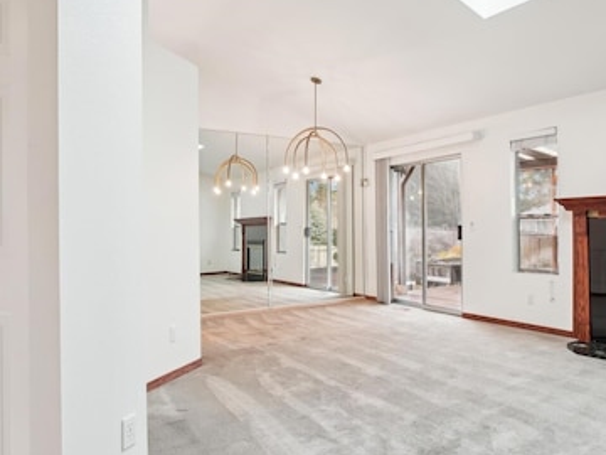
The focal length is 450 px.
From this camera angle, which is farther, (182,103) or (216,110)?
(216,110)

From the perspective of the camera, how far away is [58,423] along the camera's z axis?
1754 millimetres

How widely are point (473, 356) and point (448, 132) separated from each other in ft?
10.4

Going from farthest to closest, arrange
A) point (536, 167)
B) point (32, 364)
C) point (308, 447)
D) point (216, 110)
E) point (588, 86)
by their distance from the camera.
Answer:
point (216, 110) > point (536, 167) > point (588, 86) > point (308, 447) > point (32, 364)

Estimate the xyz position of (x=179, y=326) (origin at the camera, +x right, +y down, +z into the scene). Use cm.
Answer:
(-99, 83, 408)

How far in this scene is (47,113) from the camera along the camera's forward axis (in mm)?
1789

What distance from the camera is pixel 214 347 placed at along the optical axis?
4.87m

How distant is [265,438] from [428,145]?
15.3 ft

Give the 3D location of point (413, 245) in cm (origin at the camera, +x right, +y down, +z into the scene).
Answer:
(177, 28, 691)

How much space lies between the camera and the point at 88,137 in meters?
1.89

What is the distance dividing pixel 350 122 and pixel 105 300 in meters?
5.43

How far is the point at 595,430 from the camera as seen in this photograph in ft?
7.72

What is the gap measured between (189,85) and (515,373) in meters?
3.70

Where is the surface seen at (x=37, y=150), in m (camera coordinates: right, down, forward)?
(-0.90, -0.27, 1.80)

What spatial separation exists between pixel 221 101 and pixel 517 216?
416cm

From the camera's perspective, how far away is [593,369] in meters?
3.38

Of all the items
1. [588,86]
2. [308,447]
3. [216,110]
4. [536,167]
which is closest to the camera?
[308,447]

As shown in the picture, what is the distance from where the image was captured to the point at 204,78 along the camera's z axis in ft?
19.3

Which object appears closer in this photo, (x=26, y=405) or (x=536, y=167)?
(x=26, y=405)

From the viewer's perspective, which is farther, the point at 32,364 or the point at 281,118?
the point at 281,118

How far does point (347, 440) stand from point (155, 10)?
3.95 metres

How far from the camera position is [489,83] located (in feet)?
15.1

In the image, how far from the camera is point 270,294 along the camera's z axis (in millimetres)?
7242
